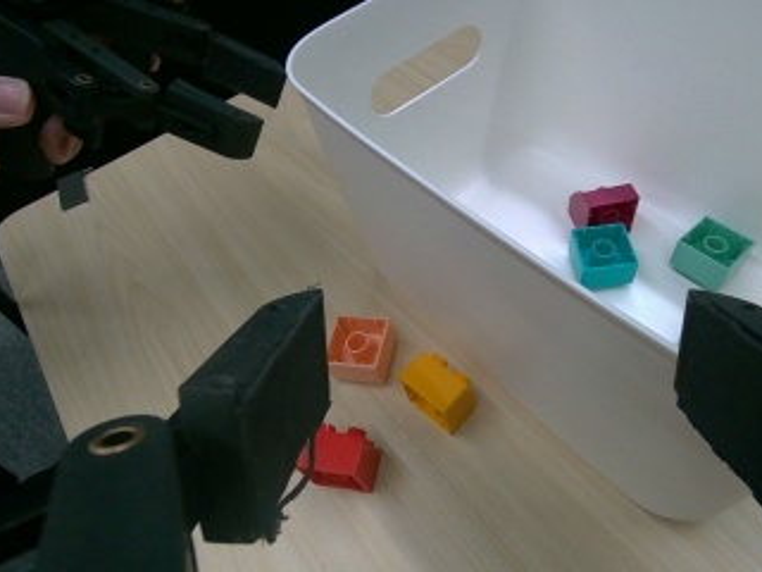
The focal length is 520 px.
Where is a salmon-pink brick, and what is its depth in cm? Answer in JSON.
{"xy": [363, 351], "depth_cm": 28.2}
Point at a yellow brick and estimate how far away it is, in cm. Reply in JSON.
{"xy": [439, 394], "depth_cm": 25.2}
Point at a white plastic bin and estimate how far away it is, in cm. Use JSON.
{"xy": [525, 313], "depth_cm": 17.9}
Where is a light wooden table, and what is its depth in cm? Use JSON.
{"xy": [194, 272], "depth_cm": 36.0}
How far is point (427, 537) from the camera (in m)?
0.244
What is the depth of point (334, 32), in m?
0.244
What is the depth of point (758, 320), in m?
0.081
